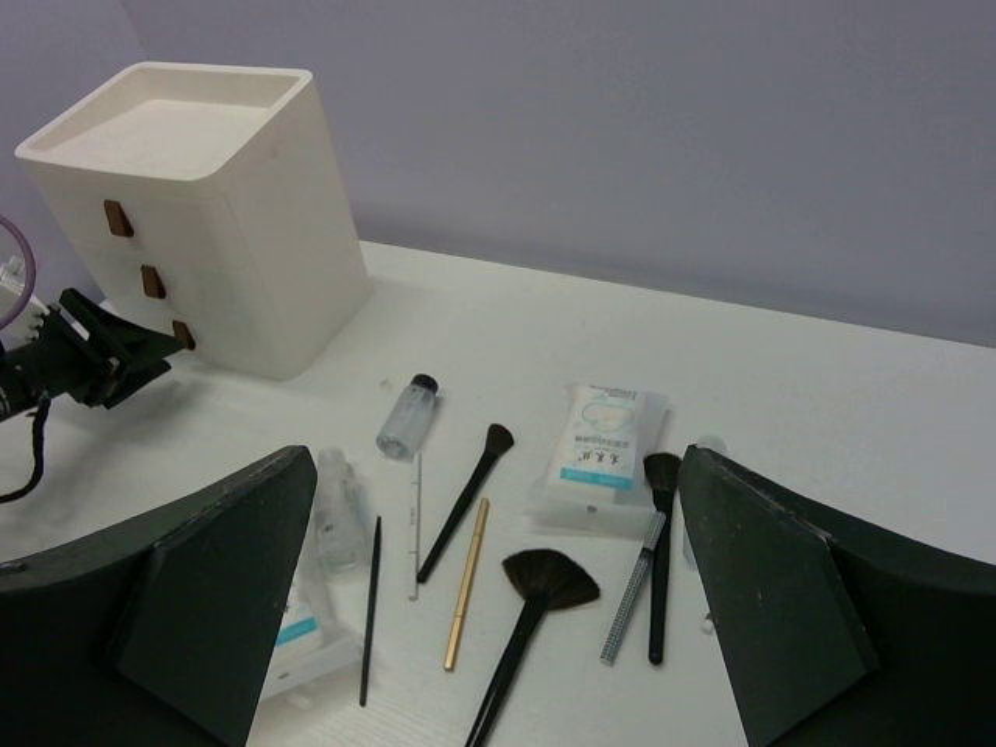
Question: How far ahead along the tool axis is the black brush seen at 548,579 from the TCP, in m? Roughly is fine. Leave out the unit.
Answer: 0.11

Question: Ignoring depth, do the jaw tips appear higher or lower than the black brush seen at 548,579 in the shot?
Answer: higher

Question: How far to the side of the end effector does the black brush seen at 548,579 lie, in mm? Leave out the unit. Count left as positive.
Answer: -44

